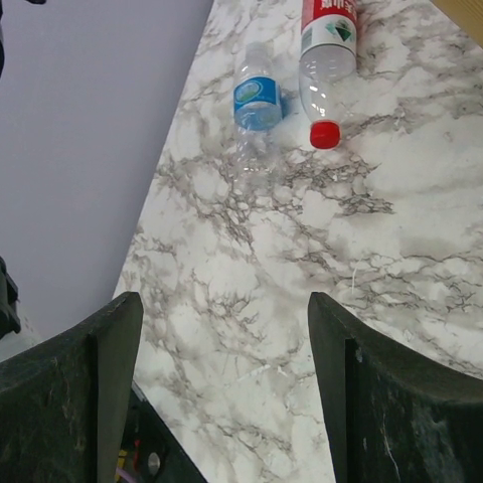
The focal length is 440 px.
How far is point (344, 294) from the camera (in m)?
0.444
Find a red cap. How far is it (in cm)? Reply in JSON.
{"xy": [323, 128], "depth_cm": 46.1}
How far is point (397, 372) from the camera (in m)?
0.078
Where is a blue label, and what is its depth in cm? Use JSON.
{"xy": [256, 93], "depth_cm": 55.3}
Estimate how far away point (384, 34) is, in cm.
48.1
